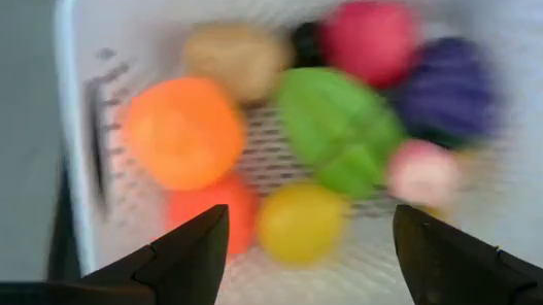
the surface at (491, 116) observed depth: 0.157 meters
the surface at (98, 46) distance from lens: 0.149 meters
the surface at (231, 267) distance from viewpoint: 0.165 meters
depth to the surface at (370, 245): 0.170 meters
